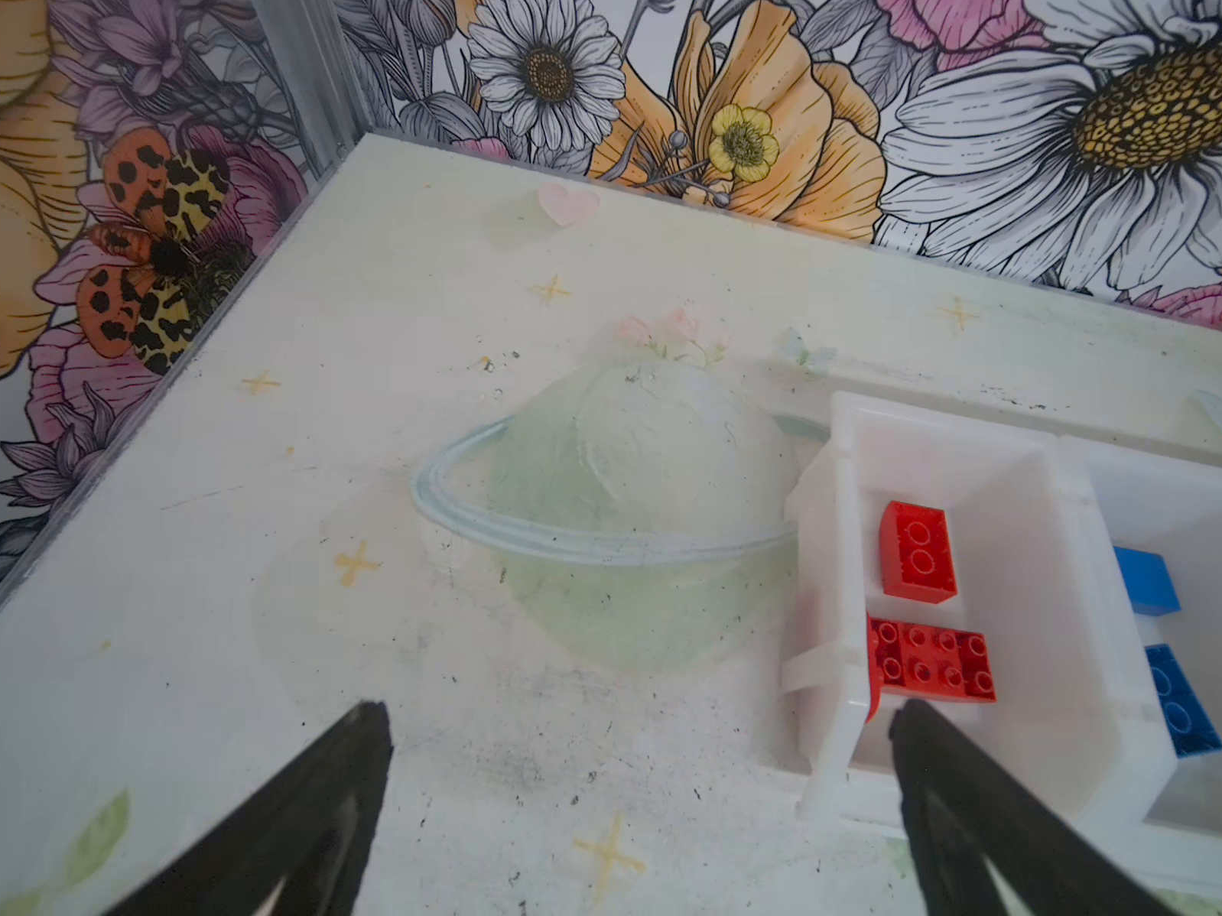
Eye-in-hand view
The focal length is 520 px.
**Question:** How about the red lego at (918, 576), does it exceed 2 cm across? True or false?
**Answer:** true

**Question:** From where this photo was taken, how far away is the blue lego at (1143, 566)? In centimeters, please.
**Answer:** Roughly 30.9 cm.

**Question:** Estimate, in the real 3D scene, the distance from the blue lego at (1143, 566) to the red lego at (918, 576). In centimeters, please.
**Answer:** approx 14.7 cm

